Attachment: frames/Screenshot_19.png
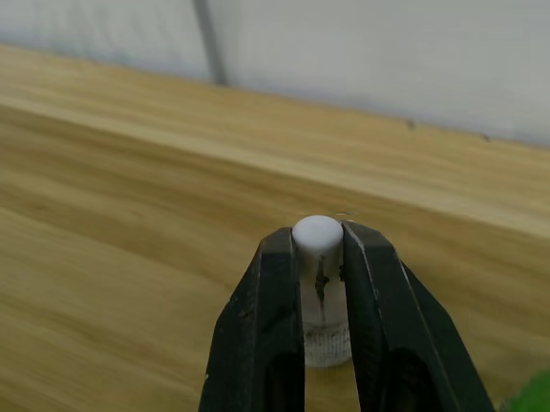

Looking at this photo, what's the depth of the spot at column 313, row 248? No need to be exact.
9 cm.
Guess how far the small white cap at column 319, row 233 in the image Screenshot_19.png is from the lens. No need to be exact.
9 cm.
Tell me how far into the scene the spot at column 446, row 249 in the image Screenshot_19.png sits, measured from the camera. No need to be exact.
17 cm.
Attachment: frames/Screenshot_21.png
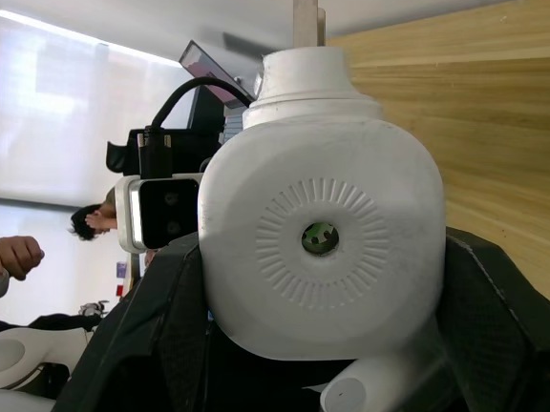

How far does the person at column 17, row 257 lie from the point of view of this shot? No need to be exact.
76 cm.
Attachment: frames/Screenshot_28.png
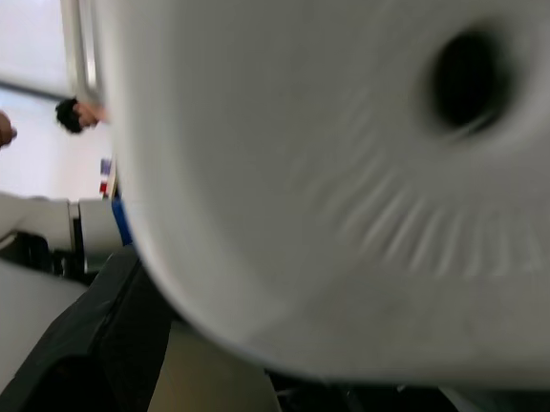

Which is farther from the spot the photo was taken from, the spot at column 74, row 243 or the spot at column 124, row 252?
The spot at column 74, row 243.
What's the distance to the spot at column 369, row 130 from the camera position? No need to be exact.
7 cm.
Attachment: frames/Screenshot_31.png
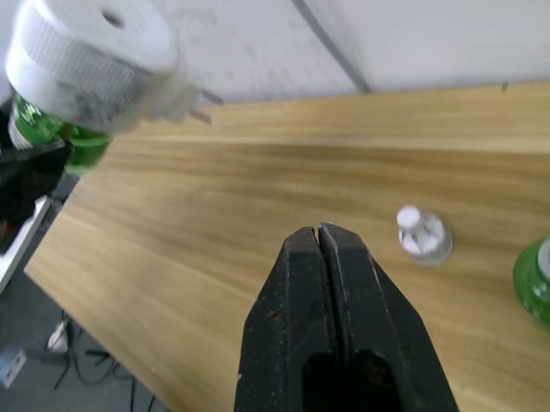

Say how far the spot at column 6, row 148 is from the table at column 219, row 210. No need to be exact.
22 cm.
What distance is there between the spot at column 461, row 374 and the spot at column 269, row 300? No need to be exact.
19 cm.
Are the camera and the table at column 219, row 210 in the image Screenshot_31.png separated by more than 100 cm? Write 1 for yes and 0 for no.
0
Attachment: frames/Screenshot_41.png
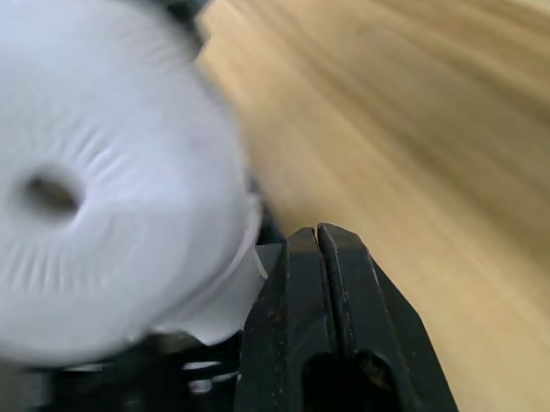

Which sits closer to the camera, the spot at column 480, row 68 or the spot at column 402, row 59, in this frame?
The spot at column 480, row 68.
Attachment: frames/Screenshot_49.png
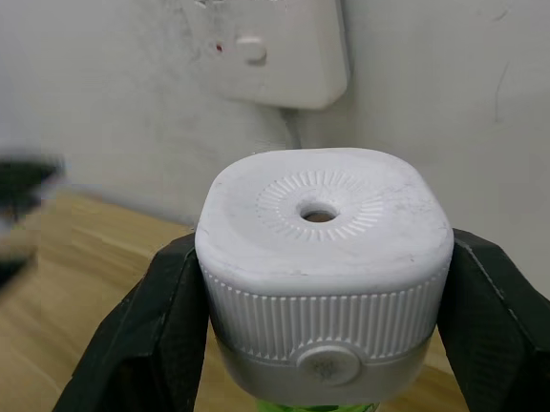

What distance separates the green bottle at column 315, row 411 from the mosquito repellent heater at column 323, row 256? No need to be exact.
5 cm.
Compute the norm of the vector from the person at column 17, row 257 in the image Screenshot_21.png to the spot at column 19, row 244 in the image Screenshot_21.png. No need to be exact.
3 cm.
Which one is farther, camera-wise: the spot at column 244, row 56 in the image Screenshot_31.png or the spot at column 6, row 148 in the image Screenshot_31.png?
The spot at column 244, row 56 in the image Screenshot_31.png.
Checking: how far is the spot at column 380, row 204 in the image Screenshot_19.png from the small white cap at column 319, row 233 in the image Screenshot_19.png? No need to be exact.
10 cm.
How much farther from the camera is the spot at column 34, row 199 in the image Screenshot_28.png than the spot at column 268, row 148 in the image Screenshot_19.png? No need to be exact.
11 cm.
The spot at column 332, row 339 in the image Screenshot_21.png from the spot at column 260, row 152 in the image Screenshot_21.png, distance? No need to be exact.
5 cm.
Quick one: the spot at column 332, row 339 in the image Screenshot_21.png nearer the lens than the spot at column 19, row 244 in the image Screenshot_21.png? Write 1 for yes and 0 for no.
1
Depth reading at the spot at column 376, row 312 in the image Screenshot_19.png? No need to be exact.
7 cm.
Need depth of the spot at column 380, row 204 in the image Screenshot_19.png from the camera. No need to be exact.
19 cm.
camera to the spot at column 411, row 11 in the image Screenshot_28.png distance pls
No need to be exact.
7 cm.
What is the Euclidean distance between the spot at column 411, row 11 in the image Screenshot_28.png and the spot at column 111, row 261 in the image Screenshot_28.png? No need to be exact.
8 cm.
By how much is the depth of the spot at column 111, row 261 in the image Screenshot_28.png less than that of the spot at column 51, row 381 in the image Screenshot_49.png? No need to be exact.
28 cm.
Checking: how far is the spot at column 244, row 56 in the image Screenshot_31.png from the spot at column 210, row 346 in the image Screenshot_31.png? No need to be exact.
31 cm.
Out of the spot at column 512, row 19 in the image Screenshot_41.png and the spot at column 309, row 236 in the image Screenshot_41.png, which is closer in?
The spot at column 309, row 236 in the image Screenshot_41.png.
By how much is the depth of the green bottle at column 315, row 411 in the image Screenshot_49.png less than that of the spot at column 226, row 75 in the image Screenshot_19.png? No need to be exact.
17 cm.
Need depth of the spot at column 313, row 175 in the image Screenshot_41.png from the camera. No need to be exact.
35 cm.
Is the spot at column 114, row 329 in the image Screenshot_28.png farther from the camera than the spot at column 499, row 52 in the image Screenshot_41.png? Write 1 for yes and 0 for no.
0
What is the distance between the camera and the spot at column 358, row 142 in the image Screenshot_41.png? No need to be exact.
33 cm.
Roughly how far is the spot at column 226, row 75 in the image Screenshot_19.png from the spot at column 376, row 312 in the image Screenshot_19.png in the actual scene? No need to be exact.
23 cm.
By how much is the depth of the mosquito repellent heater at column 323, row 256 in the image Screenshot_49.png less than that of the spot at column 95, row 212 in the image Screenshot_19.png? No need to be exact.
12 cm.
